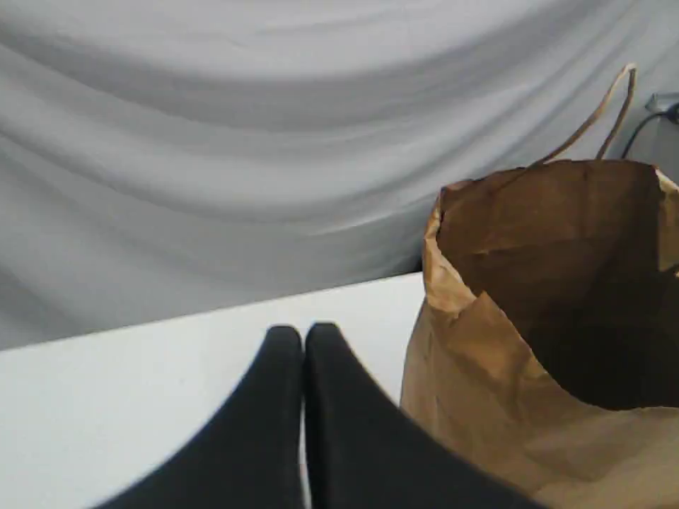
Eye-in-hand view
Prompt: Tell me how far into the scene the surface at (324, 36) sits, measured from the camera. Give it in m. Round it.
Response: 1.2 meters.

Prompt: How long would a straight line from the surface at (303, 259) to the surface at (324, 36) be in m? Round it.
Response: 0.6 meters.

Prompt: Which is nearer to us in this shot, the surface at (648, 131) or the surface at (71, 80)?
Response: The surface at (71, 80).

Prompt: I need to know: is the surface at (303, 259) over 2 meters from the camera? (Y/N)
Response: N.

